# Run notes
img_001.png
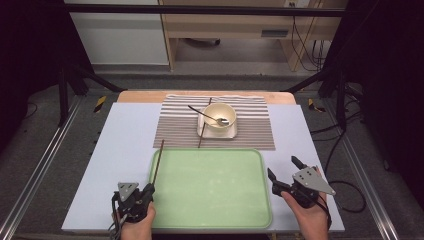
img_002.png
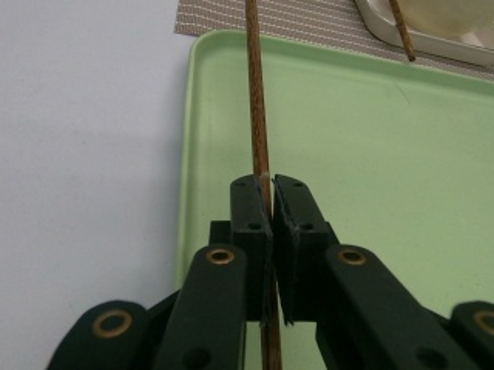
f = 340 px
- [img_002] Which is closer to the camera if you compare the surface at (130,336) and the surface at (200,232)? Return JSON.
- {"result": "surface at (130,336)"}
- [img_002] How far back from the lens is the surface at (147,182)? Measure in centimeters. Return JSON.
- {"result_cm": 15.0}
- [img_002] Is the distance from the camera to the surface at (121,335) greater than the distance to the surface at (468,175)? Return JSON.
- {"result": false}
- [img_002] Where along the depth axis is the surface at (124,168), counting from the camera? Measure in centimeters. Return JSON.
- {"result_cm": 15.1}
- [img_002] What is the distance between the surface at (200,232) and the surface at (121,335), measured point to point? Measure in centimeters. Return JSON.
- {"result_cm": 8.9}
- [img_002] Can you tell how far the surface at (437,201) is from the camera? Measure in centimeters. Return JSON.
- {"result_cm": 19.2}
